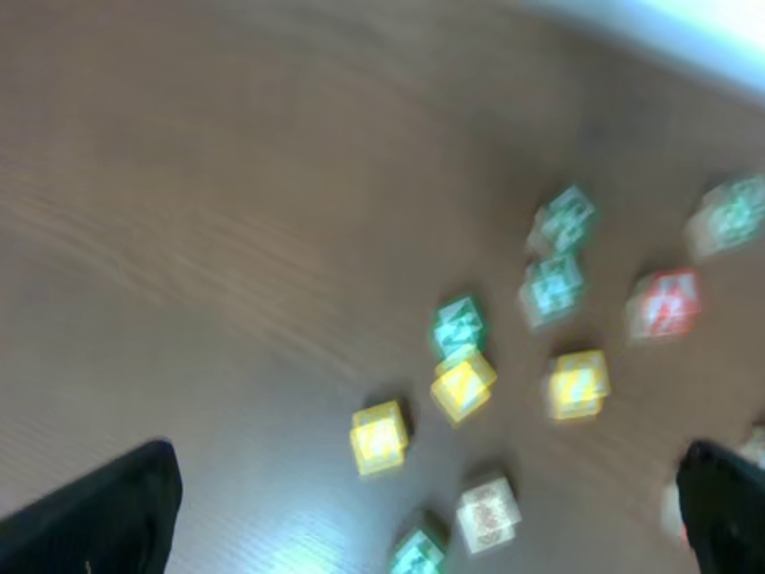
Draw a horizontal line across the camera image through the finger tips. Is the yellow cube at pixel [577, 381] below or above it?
The yellow cube at pixel [577, 381] appears above the finger tips in the camera image.
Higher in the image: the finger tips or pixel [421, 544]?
In the image, the finger tips appear higher than pixel [421, 544].
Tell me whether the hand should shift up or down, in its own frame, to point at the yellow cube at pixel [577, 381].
Shift down.
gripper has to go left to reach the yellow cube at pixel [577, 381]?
nope
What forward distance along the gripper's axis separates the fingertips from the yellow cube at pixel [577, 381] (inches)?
It's 8.0 in.
